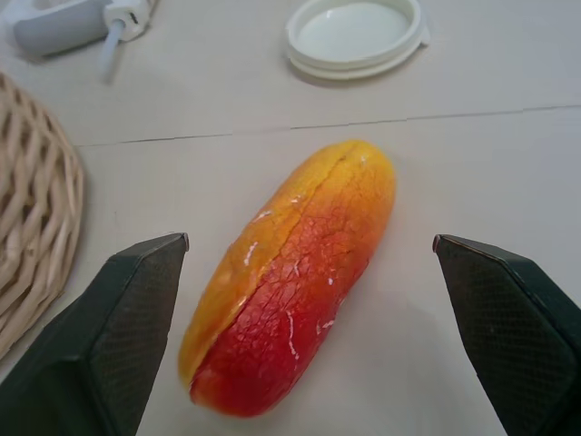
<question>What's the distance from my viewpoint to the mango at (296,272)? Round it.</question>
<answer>About 11 cm.</answer>
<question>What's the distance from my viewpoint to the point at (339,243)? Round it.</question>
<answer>About 12 cm.</answer>
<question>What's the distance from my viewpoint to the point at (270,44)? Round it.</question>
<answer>About 25 cm.</answer>
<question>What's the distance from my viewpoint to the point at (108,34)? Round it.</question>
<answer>About 28 cm.</answer>
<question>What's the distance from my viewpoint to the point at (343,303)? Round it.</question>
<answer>About 14 cm.</answer>
